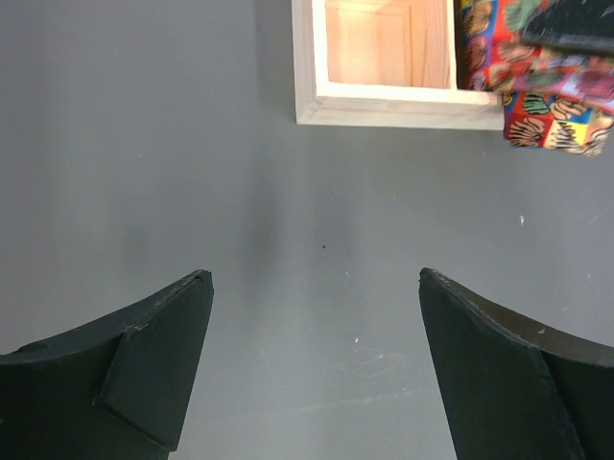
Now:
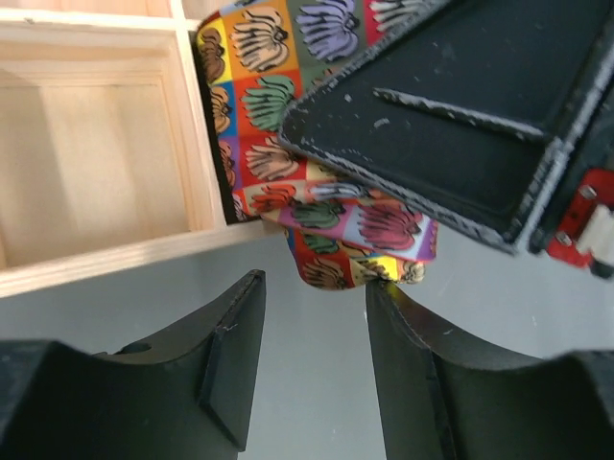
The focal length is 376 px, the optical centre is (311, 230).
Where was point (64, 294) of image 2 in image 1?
[329, 138]
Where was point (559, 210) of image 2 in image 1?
moved
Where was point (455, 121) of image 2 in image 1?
out of view
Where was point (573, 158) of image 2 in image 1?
out of view
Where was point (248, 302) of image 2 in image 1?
on the gripper
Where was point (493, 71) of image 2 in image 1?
out of view
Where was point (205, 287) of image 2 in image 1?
[410, 158]
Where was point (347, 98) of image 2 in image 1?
out of view
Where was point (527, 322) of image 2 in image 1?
out of view
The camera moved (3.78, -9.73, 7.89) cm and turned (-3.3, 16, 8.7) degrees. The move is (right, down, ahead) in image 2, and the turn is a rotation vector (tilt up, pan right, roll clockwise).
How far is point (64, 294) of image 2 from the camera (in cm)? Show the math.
Same point in image 1: (329, 138)
Lens distortion: small
Without the rotation = (329, 138) rotated by (3.3, -16, -8.7) degrees = (205, 118)
Disparity in y = 118 − 294 = -176 px
Pixels from centre = 118 − 230 = -112 px
Depth = (focal length × move down − pixels from centre × move ahead) / disparity = (376 × (-9.73) − (-112) × 7.89) / (-176) = (-3658.48 − (-883.68)) / (-176) = -2774.8 / (-176) = 15.8 cm
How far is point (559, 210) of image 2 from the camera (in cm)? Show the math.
Same point in image 1: it moved, so can't triangulate
Depth by eye ≈ 7.2 cm
